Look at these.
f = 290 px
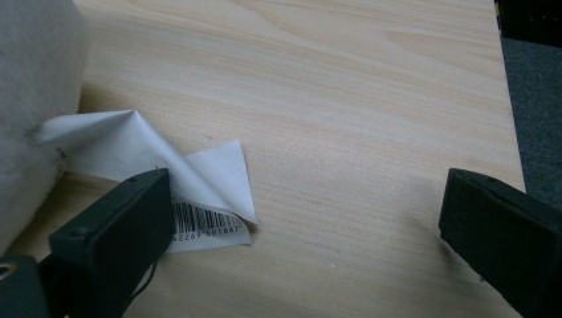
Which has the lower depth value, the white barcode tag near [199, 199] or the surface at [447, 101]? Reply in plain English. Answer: When the white barcode tag near [199, 199] and the surface at [447, 101] are compared by distance to the camera, the closer is the white barcode tag near [199, 199].
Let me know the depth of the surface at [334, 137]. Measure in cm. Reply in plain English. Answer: The surface at [334, 137] lies at roughly 11.9 cm from the camera.
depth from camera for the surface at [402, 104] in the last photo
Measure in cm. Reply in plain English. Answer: Along the camera's viewing axis, the surface at [402, 104] in the last photo is 12.8 cm out.
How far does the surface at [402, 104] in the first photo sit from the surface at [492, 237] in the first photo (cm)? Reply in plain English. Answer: As the crow flies, the surface at [492, 237] in the first photo to the surface at [402, 104] in the first photo is 7.4 cm.
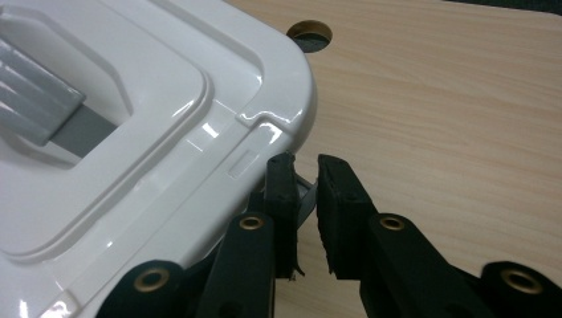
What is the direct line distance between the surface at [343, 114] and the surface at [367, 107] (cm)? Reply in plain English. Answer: Straight-line distance, the surface at [343, 114] to the surface at [367, 107]: 2.3 cm.
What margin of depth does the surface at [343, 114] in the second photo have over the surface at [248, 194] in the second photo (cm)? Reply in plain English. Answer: The range offset of the surface at [343, 114] in the second photo beyond the surface at [248, 194] in the second photo is 16.2 cm.
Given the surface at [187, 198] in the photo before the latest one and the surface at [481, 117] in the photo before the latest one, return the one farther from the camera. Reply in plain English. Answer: Between the surface at [481, 117] in the photo before the latest one and the surface at [187, 198] in the photo before the latest one, the one that lies farther from the camera is the surface at [481, 117] in the photo before the latest one.
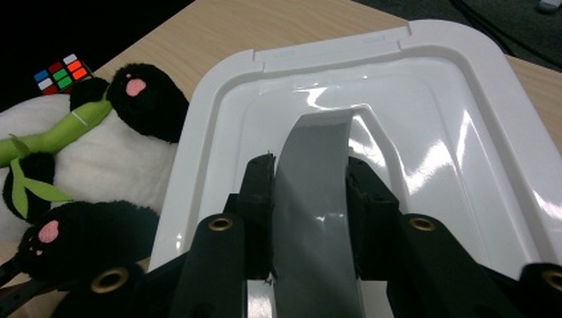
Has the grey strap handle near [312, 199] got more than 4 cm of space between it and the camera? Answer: yes
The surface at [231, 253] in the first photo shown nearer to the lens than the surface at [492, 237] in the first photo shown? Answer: no
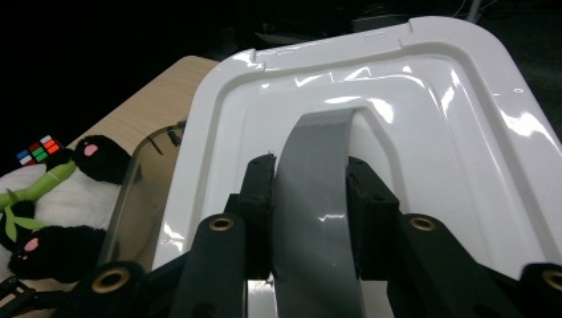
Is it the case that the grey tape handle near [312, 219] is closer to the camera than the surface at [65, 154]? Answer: yes
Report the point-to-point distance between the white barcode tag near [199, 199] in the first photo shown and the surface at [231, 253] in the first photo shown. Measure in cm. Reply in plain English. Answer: The distance of the white barcode tag near [199, 199] in the first photo shown from the surface at [231, 253] in the first photo shown is about 2.4 cm.
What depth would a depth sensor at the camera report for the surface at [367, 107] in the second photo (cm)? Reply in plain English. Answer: Measured from the camera, the surface at [367, 107] in the second photo is 26.4 cm away.
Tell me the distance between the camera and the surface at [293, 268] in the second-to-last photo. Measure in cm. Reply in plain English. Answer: The surface at [293, 268] in the second-to-last photo appears at a camera distance of 8.0 cm.
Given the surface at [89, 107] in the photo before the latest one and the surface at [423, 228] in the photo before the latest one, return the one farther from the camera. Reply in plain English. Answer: Checking the surface at [89, 107] in the photo before the latest one against the surface at [423, 228] in the photo before the latest one, the farther from the camera turns out to be the surface at [89, 107] in the photo before the latest one.
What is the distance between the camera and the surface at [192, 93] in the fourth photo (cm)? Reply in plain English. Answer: The camera sees the surface at [192, 93] in the fourth photo at a depth of 56.7 cm.
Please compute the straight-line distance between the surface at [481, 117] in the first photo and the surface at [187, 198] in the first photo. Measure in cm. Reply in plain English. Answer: The surface at [481, 117] in the first photo and the surface at [187, 198] in the first photo sit about 12.7 cm from each other.
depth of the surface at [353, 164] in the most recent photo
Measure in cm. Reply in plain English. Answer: The distance between the lens and the surface at [353, 164] in the most recent photo is 9.5 cm.
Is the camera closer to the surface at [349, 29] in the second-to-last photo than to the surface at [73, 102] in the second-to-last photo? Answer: no
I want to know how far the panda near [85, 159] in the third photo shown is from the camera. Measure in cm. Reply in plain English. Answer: The distance from the camera to the panda near [85, 159] in the third photo shown is 20.4 cm.
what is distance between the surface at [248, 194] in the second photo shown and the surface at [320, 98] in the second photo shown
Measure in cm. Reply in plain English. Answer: Going straight from the surface at [248, 194] in the second photo shown to the surface at [320, 98] in the second photo shown covers 19.2 cm.
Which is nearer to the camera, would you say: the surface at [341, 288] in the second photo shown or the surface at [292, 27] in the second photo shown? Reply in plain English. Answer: Of the surface at [341, 288] in the second photo shown and the surface at [292, 27] in the second photo shown, the one in front from the camera's view is the surface at [341, 288] in the second photo shown.
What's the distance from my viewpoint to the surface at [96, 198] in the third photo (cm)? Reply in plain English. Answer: Judging by eye, the surface at [96, 198] in the third photo is 19.7 cm from the camera.
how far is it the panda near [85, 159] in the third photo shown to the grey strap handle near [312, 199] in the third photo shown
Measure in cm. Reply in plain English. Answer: The estimated distance from the grey strap handle near [312, 199] in the third photo shown to the panda near [85, 159] in the third photo shown is 19.0 cm.
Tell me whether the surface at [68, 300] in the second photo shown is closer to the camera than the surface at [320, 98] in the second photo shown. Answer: yes
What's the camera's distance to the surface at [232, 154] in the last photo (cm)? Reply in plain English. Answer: Relative to the camera, the surface at [232, 154] in the last photo sits at a depth of 20.1 cm.
